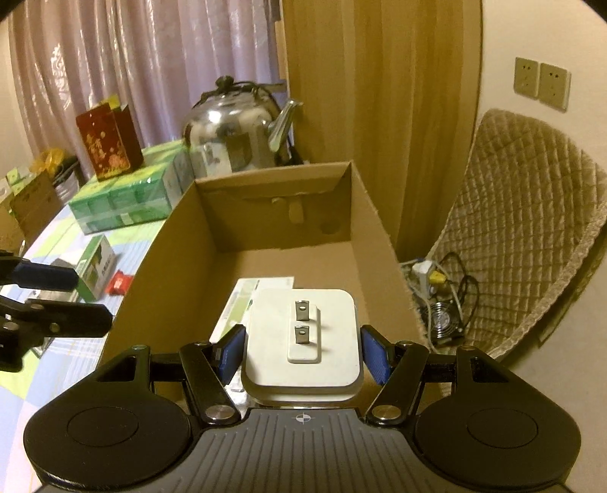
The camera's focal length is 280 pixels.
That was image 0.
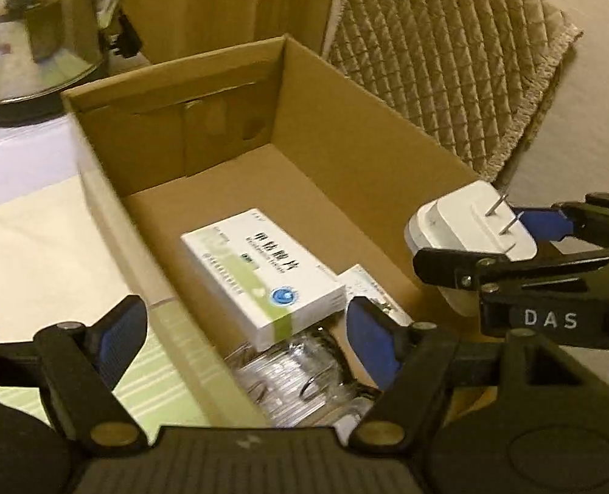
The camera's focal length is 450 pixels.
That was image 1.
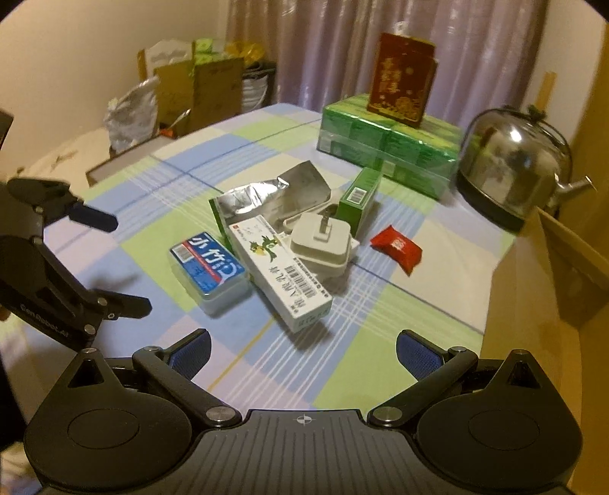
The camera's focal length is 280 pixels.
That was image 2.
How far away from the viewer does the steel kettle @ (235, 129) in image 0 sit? 49.0 centimetres.
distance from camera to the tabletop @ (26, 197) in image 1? 35.1 centimetres.
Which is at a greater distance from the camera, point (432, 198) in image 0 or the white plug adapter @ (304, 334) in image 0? Point (432, 198) in image 0.
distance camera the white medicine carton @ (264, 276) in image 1 30.8 centimetres.
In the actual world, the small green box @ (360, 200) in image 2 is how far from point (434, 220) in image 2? 17.0 centimetres.
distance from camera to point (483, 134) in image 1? 63.1 centimetres.
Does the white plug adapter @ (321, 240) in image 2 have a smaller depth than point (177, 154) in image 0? Yes.
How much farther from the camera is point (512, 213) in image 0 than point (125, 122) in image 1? 13.9 centimetres.
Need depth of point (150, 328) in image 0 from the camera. 22.6 centimetres.
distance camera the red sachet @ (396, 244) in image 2 34.3 centimetres.
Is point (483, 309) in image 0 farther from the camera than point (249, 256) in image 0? Yes.
